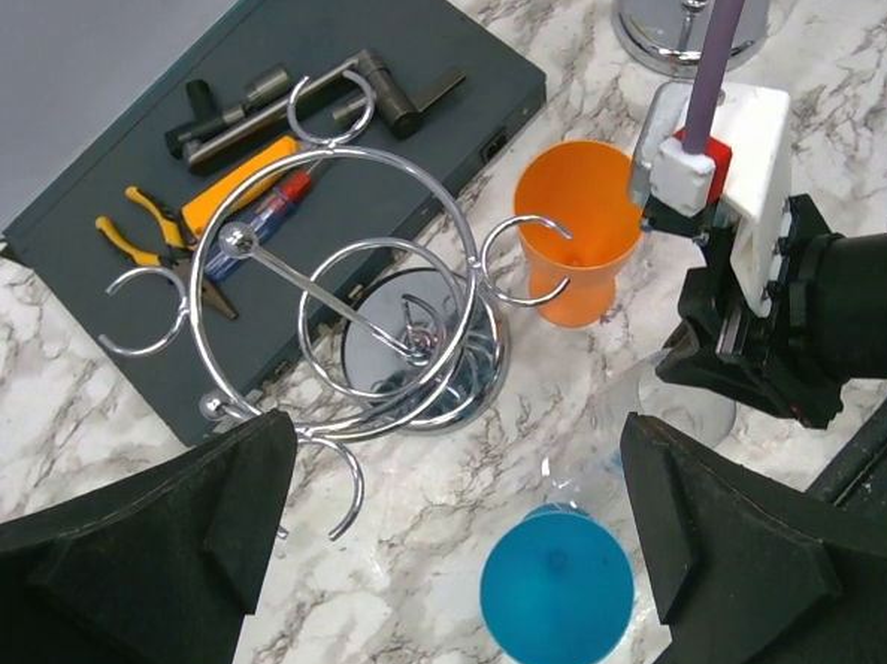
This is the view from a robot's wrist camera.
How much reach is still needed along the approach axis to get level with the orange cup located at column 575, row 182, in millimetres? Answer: about 260 millimetres
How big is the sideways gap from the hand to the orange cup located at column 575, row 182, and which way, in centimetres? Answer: right 7 centimetres
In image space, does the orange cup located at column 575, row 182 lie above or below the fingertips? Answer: above
